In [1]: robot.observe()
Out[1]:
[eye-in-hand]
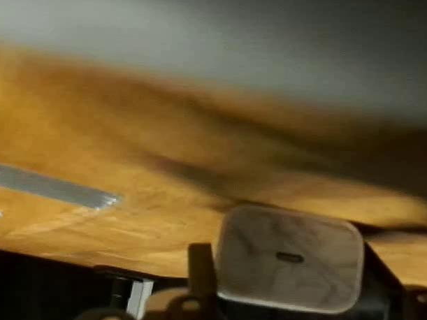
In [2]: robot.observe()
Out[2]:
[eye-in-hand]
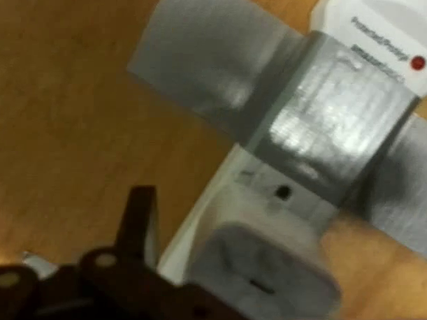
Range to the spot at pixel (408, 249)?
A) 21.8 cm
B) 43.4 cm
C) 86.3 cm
A
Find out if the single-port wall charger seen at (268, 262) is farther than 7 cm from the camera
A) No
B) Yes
B
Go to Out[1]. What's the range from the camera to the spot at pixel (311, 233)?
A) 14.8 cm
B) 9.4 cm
A
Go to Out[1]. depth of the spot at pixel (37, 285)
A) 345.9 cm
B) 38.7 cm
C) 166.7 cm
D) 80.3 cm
D
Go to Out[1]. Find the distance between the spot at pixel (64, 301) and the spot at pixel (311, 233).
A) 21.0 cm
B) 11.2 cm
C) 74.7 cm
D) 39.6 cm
C
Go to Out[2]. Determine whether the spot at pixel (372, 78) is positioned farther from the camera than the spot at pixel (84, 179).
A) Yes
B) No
B
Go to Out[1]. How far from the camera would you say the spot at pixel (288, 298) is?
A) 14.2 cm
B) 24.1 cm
A
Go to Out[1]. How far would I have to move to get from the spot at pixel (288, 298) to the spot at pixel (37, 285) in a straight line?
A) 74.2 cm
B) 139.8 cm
A
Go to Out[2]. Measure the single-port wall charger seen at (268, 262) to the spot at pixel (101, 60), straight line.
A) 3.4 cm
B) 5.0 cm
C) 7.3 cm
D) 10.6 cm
D
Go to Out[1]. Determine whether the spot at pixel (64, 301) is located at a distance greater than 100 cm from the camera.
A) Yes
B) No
B
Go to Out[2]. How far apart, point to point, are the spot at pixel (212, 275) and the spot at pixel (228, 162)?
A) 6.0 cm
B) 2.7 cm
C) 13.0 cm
A
